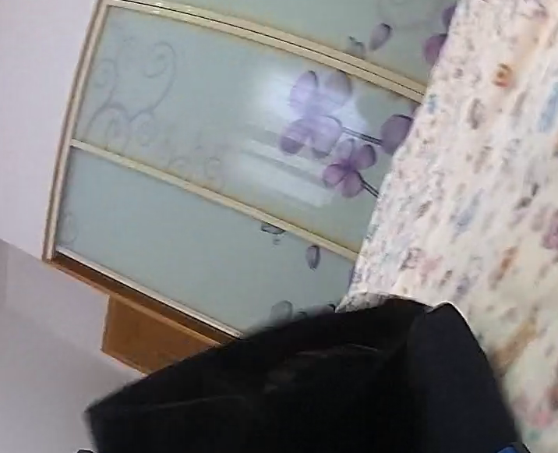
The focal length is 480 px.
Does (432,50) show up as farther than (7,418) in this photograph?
No

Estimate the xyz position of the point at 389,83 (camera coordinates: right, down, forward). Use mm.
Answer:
(488, -663, 2096)

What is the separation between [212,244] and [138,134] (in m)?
0.722

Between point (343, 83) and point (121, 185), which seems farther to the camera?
point (121, 185)

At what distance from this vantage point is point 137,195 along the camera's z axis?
259.0 centimetres

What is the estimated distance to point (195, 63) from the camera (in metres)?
2.307

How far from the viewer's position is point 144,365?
358.3 cm

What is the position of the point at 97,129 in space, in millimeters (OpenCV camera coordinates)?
(-1007, -569, 2541)

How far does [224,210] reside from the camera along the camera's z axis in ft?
8.153

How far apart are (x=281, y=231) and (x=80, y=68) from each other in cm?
144.9

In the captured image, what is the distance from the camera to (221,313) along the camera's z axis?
267.1 centimetres

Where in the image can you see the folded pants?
[302,431]

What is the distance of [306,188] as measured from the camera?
2.341 m

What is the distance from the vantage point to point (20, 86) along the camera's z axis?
8.335 feet

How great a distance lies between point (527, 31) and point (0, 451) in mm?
3328

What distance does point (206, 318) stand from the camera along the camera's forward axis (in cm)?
270.9

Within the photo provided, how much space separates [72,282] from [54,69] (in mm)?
1712

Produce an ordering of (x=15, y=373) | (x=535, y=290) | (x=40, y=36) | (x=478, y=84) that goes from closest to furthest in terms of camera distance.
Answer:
(x=535, y=290) → (x=478, y=84) → (x=40, y=36) → (x=15, y=373)
